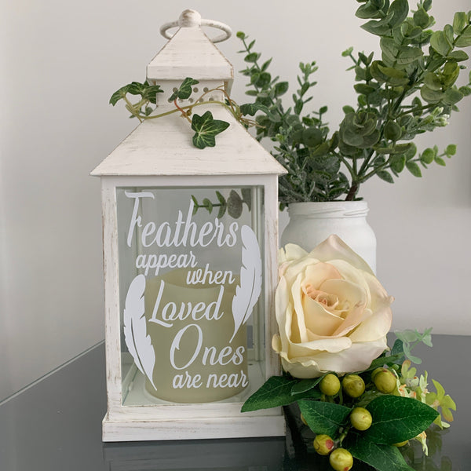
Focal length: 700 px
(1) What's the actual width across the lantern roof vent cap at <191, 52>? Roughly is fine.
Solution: roughly 60 mm
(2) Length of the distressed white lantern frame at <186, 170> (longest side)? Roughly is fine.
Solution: roughly 297 mm
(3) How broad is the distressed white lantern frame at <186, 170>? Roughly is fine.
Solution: roughly 120 mm
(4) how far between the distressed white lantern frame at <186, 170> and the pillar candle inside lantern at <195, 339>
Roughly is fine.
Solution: roughly 119 mm
